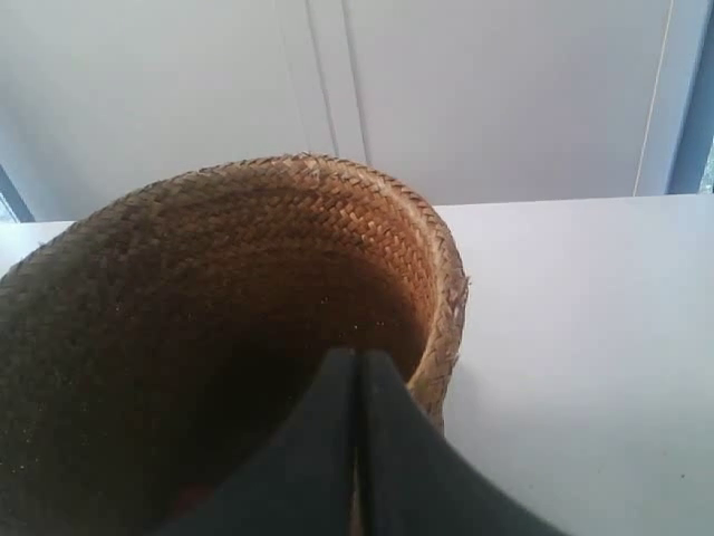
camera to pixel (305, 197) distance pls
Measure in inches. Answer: 14.7
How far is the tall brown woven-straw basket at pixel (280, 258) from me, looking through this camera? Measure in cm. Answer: 40.3
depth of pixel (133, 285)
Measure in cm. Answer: 37.5
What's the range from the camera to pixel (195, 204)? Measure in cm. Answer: 38.0
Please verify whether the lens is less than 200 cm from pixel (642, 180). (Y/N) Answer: Y
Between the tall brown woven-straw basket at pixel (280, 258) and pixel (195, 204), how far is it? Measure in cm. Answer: 7.1
